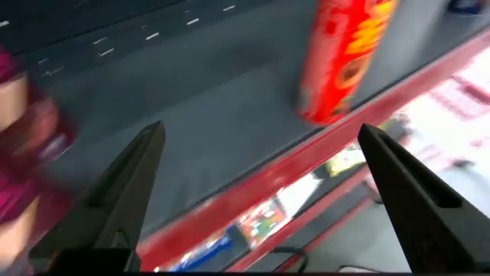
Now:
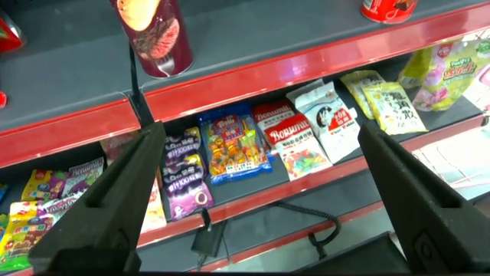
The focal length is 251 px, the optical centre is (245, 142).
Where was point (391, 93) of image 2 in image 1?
hidden
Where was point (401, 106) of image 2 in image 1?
hidden
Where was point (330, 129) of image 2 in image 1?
hidden
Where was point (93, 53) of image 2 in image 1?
out of view
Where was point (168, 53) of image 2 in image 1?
hidden
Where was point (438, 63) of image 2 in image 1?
hidden
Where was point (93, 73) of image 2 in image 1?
out of view
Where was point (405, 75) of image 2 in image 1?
hidden
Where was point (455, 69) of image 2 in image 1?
hidden
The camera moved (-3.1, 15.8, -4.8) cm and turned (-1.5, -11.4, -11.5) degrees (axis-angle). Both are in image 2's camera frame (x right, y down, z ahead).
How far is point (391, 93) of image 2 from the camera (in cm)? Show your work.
Match in image 1: hidden, so can't triangulate
Depth ≈ 78.1 cm
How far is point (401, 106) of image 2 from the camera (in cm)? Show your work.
Match in image 1: hidden, so can't triangulate
Depth ≈ 75.1 cm
